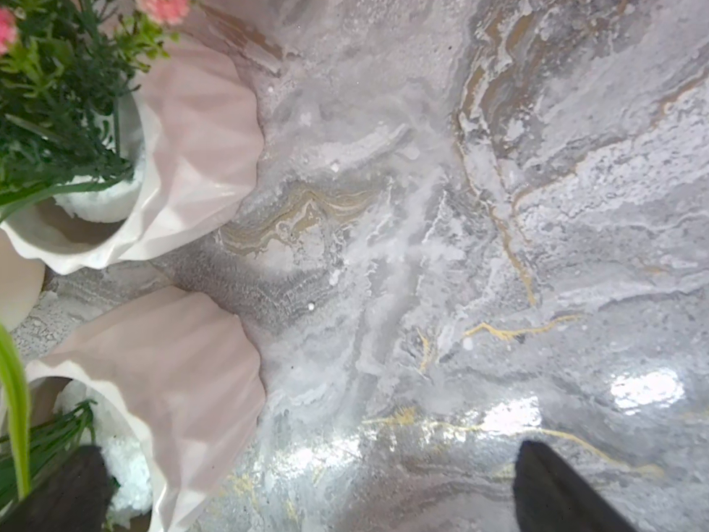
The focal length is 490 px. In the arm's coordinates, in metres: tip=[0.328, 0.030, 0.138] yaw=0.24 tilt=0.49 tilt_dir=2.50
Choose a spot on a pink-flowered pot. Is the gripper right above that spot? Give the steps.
Pink-flowered pot: pixel (195, 161)
Going straight down, the gripper lands at: (399, 290)
Error right in the picture ≈ -0.065 m
Error up in the picture ≈ 0.054 m
Picture right, in the arm's axes = (cos(yaw), sin(yaw)) = (cos(0.24), sin(0.24)) = (0.971, 0.238)
Picture up, in the arm's axes = (-sin(yaw), cos(yaw)) = (-0.238, 0.971)
Move = error right * picture right + error up * picture up = -0.065 * (0.971, 0.238) + 0.054 * (-0.238, 0.971) = (-0.076, 0.037) m
New position = tip + move = (0.328, 0.030) + (-0.076, 0.037) = (0.252, 0.067) m
Distance to move = sqrt((-0.076)^2 + 0.037^2) = 0.085 m
Lined up (within 0.02 m)? 0.085 >= 0.02, so no
